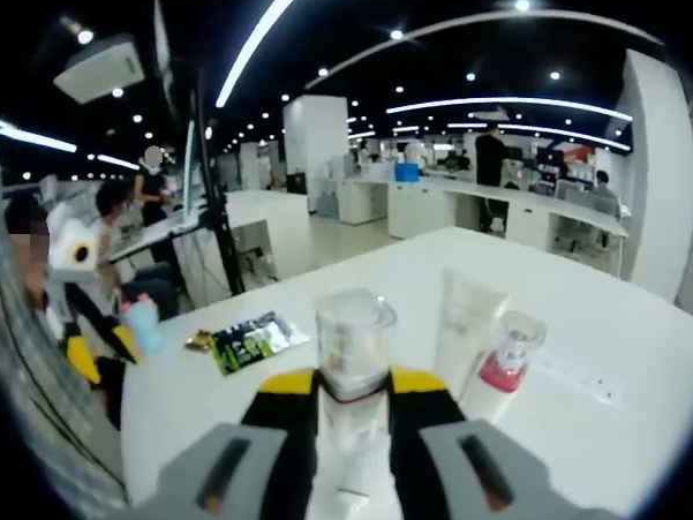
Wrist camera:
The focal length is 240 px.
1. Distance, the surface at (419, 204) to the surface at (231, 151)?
4454 mm
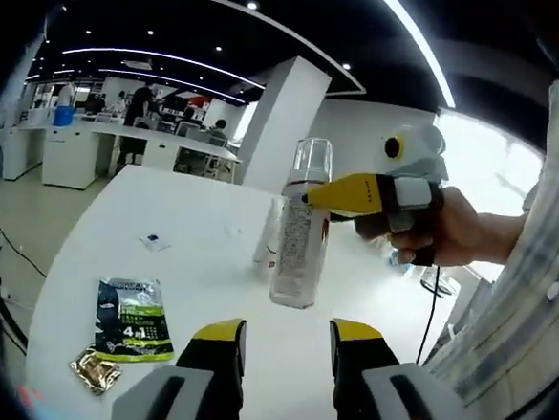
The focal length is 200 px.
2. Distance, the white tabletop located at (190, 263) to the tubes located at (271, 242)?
179 mm
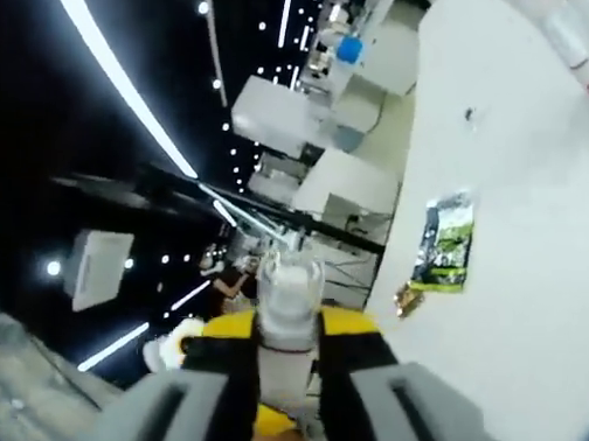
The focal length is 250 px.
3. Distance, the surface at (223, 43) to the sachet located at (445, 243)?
4169 mm
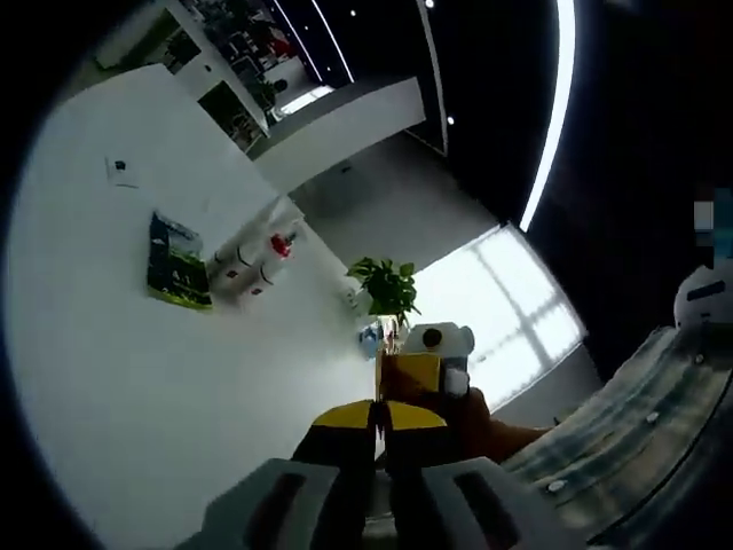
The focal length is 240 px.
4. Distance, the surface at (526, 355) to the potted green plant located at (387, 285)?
1954 mm
